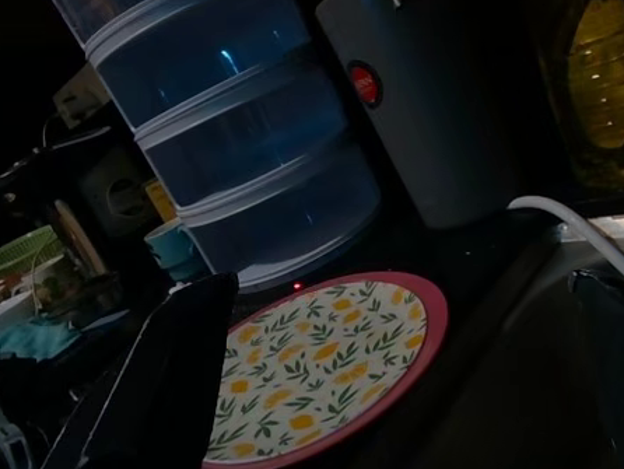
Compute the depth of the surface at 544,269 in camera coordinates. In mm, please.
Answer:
431
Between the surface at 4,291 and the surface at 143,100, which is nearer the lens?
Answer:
surface at 143,100
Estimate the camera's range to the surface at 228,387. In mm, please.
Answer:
422
